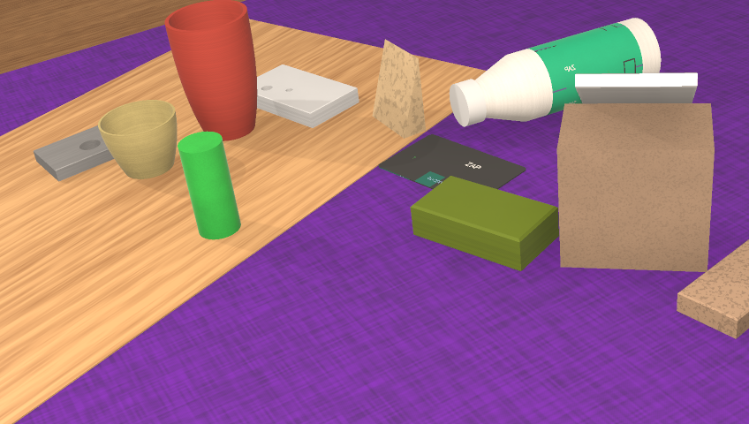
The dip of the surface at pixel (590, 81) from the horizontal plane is 56 degrees.
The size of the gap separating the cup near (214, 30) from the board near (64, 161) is 1.7 inches.
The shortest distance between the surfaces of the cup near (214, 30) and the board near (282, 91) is 0.5 inches.
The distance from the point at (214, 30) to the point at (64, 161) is 5.8 inches.
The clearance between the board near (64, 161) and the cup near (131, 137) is 0.4 inches.
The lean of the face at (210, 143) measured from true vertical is 89 degrees.
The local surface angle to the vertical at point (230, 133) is 16 degrees.
